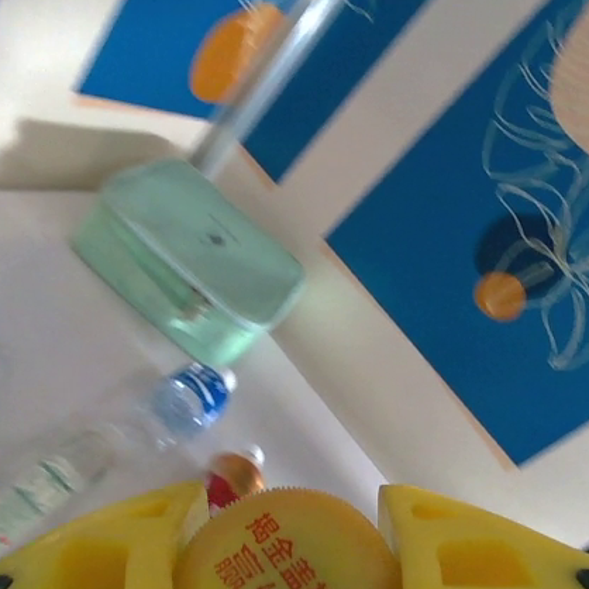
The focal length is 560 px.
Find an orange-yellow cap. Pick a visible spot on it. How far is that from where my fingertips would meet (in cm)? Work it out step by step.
Where the fingertips would meet: pixel (293, 514), depth: about 9.4 cm
Orange-yellow cap: pixel (290, 577), depth: about 6.4 cm
Forward = object depth - fingertip depth = 6.4 - 9.4 = -3.0 cm
Right of the fingertips: about -0.1 cm
Down from the fingertips: about -0.4 cm
Total distance = sqrt(forward^2 + right^2 + down^2) = sqrt((-3.0)^2 + (-0.1)^2 + (-0.4)^2) = 3.0 cm
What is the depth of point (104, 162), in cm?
76.9
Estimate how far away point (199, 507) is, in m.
0.083
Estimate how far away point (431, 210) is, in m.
0.739
